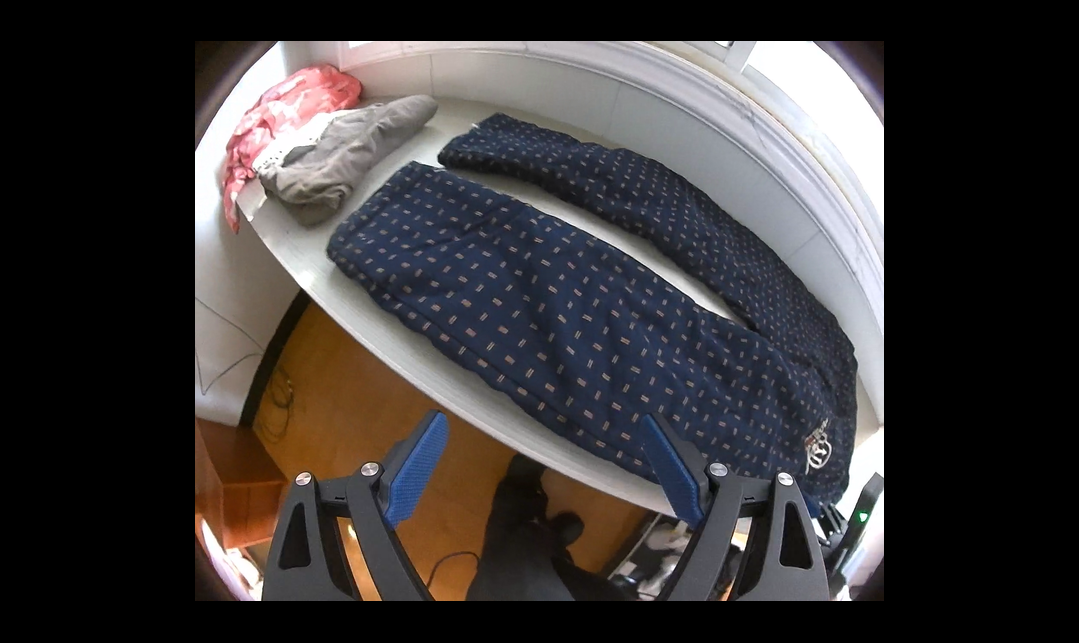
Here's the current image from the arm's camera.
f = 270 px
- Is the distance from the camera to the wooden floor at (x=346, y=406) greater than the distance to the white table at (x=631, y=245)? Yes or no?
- Yes.
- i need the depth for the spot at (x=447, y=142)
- Looking through the camera, the spot at (x=447, y=142) is about 28.9 cm away.
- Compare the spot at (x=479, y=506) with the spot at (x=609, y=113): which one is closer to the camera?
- Between the spot at (x=479, y=506) and the spot at (x=609, y=113), the lens is nearest to the spot at (x=609, y=113).
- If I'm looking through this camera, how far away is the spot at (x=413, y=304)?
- In camera coordinates, the spot at (x=413, y=304) has a depth of 18.2 cm.
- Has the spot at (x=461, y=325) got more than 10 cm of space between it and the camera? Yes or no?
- Yes.
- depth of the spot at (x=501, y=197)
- The z-distance from the camera to the spot at (x=501, y=197) is 22.3 cm.
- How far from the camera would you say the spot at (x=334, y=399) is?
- The range from the camera to the spot at (x=334, y=399) is 87.1 cm.
